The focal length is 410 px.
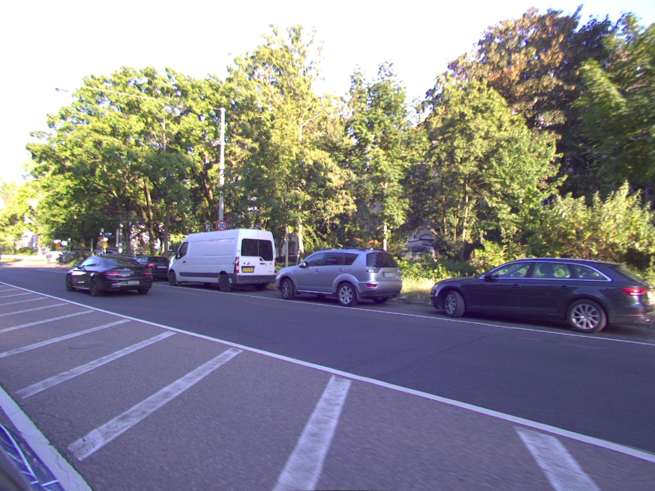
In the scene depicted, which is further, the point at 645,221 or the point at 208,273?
the point at 208,273

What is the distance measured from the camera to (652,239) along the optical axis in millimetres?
12317

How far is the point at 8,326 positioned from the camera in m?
8.95

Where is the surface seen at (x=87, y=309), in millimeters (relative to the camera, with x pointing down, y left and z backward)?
(1734, 6603, -11510)

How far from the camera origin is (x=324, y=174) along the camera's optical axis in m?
19.1

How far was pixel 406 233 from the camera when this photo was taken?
2326 centimetres

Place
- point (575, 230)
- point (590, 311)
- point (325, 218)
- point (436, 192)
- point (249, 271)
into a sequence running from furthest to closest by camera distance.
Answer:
point (325, 218) > point (436, 192) > point (249, 271) > point (575, 230) > point (590, 311)

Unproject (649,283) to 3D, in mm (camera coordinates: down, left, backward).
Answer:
(724, -6291, -7755)

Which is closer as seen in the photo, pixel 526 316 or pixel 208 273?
pixel 526 316

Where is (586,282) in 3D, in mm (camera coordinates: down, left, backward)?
(708, -5072, -7819)

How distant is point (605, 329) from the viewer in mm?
7633

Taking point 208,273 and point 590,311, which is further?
point 208,273

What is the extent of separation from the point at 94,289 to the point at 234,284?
189 inches

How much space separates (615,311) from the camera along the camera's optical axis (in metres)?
7.42

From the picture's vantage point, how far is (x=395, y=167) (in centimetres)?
1420

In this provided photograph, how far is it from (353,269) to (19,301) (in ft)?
36.6

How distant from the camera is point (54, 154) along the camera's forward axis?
1133 inches

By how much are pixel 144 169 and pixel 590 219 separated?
2039cm

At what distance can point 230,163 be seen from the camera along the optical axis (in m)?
28.0

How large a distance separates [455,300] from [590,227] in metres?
6.55

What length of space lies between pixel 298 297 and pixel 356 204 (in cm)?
1405

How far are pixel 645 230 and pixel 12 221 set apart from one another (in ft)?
266

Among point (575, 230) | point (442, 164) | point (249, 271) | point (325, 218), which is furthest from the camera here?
point (325, 218)
